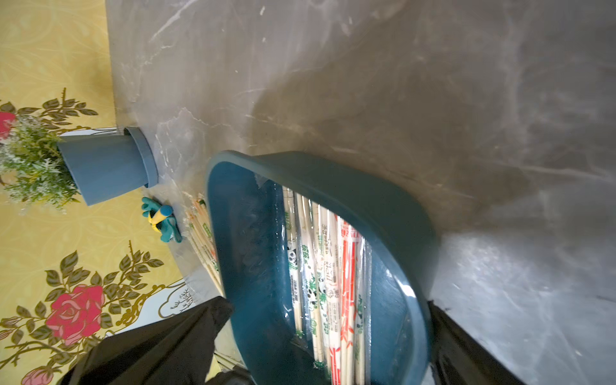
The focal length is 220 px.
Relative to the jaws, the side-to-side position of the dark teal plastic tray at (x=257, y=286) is 5.9cm left.
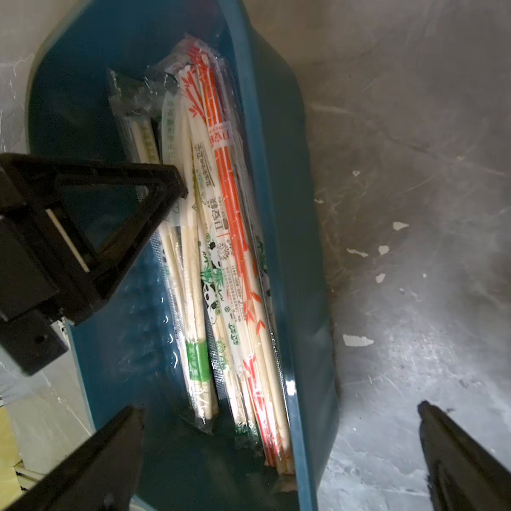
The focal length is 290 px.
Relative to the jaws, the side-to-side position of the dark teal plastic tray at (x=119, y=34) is 7.7cm left.
